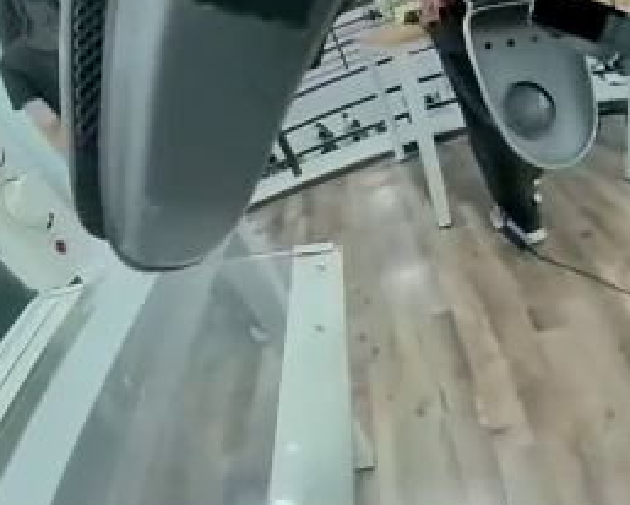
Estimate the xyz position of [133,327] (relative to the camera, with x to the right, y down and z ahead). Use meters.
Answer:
(-0.110, 0.040, 0.206)

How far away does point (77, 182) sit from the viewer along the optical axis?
3.45 inches

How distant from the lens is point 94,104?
0.298ft

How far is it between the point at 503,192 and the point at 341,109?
1.54m

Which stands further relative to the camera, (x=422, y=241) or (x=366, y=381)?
(x=422, y=241)

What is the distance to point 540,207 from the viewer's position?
131.7 centimetres

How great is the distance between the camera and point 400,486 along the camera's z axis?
734 millimetres

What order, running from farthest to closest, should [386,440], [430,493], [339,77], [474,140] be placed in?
[339,77], [474,140], [386,440], [430,493]

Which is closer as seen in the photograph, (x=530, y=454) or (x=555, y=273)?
(x=530, y=454)

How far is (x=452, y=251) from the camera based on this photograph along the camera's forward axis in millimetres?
1395

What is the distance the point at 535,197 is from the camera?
1252mm

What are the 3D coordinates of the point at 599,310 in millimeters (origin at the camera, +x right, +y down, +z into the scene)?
(820, 107, 957)

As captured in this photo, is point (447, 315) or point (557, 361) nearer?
point (557, 361)

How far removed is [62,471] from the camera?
0.394ft

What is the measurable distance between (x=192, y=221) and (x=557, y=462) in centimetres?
93.3

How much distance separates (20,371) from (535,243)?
142.2 centimetres

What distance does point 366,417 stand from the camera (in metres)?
0.93

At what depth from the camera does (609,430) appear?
2.231ft

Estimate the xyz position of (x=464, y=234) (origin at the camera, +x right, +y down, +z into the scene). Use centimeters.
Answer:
(57.4, -8.9, 145.6)

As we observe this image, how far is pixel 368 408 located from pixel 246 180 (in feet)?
3.27

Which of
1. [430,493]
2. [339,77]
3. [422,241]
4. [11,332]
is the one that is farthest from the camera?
[339,77]

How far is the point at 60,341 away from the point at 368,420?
876mm

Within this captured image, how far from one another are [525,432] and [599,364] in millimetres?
289
